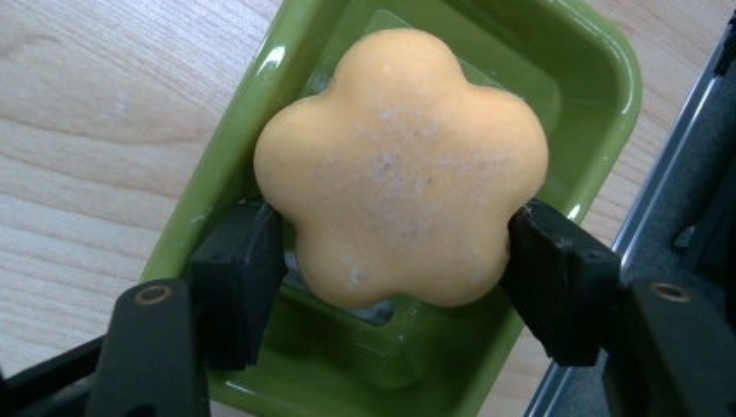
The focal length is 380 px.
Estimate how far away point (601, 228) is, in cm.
14.4
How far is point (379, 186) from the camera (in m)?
0.072
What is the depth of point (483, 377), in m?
0.100
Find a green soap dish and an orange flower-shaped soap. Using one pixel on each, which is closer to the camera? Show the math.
Green soap dish: at (344, 367), depth ≈ 11.6 cm
Orange flower-shaped soap: at (401, 158), depth ≈ 7.0 cm
Comparison: 7.0 < 11.6
Answer: orange flower-shaped soap
